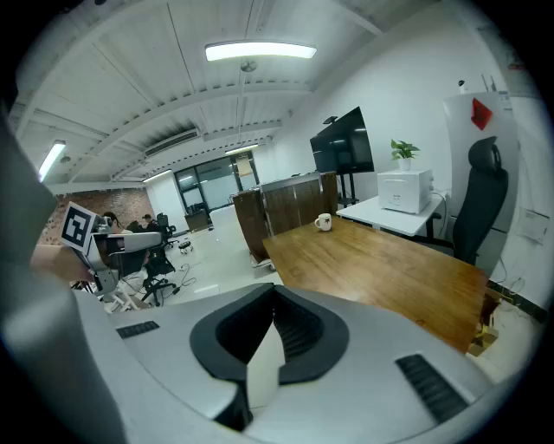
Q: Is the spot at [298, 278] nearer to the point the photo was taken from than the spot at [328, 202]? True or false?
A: true
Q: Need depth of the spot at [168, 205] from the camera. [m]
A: 4.45
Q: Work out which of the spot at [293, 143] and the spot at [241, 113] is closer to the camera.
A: spot at [241, 113]
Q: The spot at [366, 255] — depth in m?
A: 0.48
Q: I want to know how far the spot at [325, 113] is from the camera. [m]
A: 1.96
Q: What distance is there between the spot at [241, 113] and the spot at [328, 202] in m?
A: 2.94
